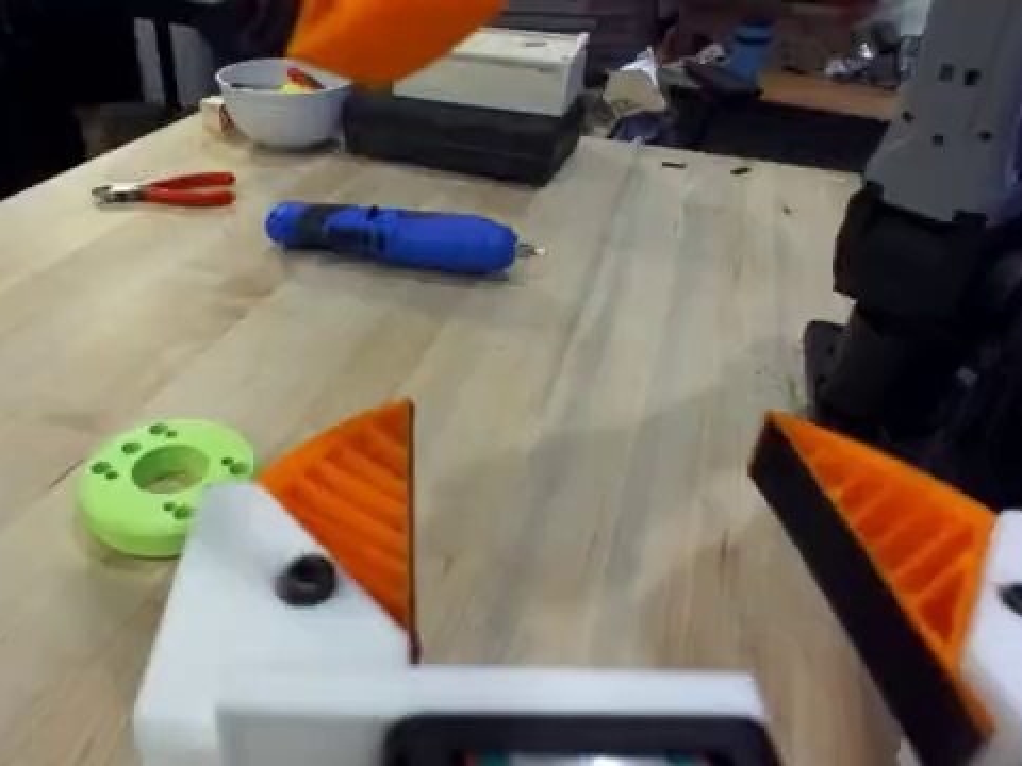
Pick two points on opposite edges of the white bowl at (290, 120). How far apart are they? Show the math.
Physical span ≈ 12.4 cm
Opposite edges: (226, 104), (343, 104)
Apparent span = 343 − 226 = 117 px
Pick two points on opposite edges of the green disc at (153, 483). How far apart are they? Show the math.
Physical span ≈ 8.5 cm
Opposite edges: (102, 539), (211, 423)
Apparent span = √((211 − 102)² + (539 − 423)²) = 159 px
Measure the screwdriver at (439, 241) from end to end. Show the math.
Physical span ≈ 23.1 cm
Opposite edges: (266, 224), (540, 252)
Apparent span = √((540 − 266)² + (252 − 224)²) = 275 px
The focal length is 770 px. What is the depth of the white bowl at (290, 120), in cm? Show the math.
Depth = focal length × physical span ÷ apparent span = 770 × 12.4 ÷ 117 = 81.6 cm
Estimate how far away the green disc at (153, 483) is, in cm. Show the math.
Depth = focal length × physical span ÷ apparent span = 770 × 8.5 ÷ 159 = 41.2 cm
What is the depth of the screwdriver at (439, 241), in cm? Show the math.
Depth = focal length × physical span ÷ apparent span = 770 × 23.1 ÷ 275 = 64.7 cm
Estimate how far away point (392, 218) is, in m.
0.614
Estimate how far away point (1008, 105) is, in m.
0.335
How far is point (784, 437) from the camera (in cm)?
18.3
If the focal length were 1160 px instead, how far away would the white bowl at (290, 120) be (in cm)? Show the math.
Depth = focal length × physical span ÷ apparent span = 1160 × 12.4 ÷ 117 = 122.9 cm
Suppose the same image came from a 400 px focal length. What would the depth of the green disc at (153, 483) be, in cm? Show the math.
Depth = focal length × physical span ÷ apparent span = 400 × 8.5 ÷ 159 = 21.4 cm
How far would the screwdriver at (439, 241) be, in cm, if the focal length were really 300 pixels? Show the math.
Depth = focal length × physical span ÷ apparent span = 300 × 23.1 ÷ 275 = 25.2 cm
